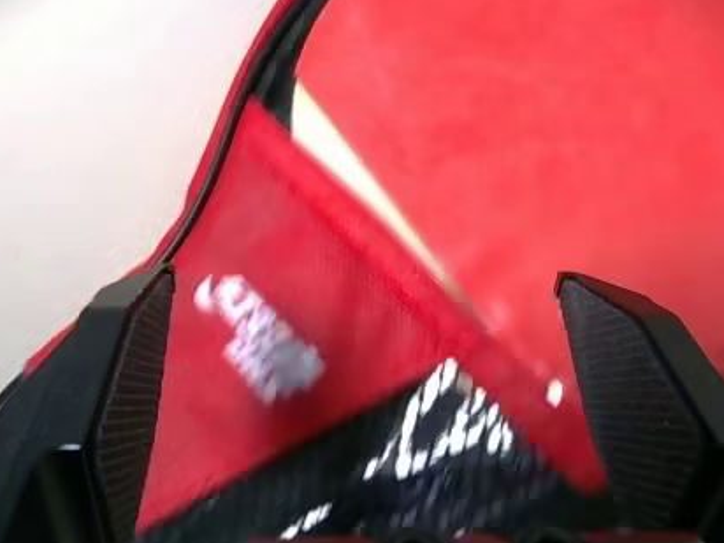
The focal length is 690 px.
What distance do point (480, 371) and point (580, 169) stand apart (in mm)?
60

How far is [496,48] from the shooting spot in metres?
0.192

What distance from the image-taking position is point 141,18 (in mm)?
212

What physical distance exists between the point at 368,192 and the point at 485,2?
2.54 inches

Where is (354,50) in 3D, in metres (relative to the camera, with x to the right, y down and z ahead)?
(-0.002, -0.064, 0.197)

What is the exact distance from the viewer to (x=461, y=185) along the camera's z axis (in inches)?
7.34

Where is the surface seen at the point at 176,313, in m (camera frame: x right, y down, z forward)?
(-0.049, 0.011, 0.183)

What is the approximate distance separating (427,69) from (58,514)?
151 mm

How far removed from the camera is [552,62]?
0.189 m

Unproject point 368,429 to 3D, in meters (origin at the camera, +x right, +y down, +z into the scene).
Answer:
(0.001, 0.039, 0.174)

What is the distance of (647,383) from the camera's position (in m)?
0.101

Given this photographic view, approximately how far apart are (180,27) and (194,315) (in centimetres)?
9.2

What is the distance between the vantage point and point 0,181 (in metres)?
0.206

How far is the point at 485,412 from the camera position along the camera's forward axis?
173 millimetres

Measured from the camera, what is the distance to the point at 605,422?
0.116 m

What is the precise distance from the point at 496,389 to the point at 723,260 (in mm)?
67

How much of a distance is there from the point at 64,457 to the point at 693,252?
6.21 inches

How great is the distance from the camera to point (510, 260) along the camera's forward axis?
0.182 m
